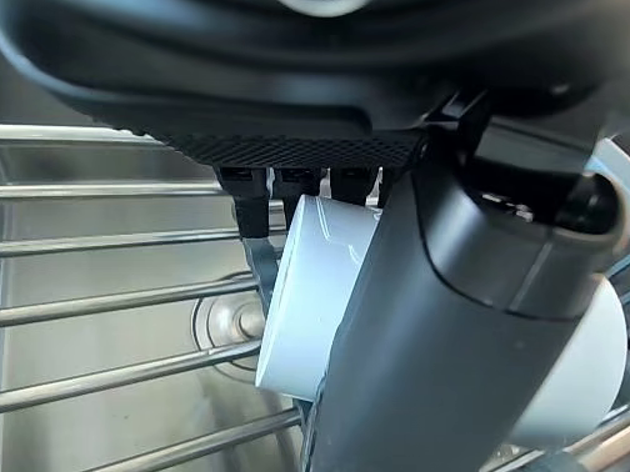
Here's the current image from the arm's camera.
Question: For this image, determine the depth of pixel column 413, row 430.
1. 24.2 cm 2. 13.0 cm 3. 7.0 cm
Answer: 3. 7.0 cm

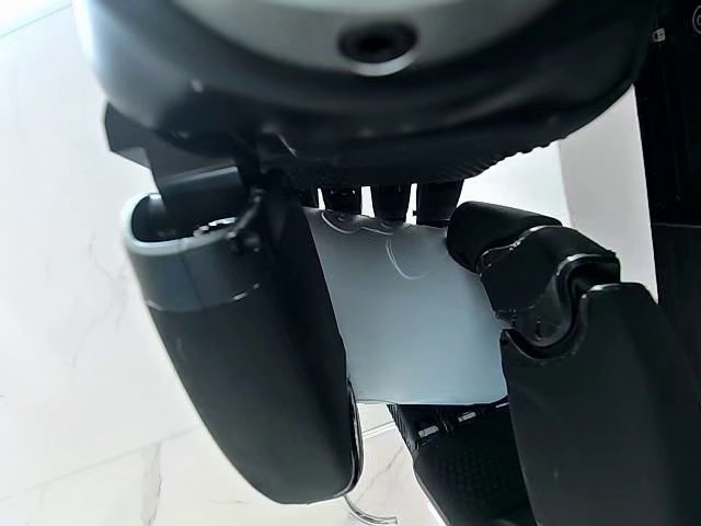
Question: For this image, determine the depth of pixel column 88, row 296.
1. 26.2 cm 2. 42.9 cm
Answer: 2. 42.9 cm

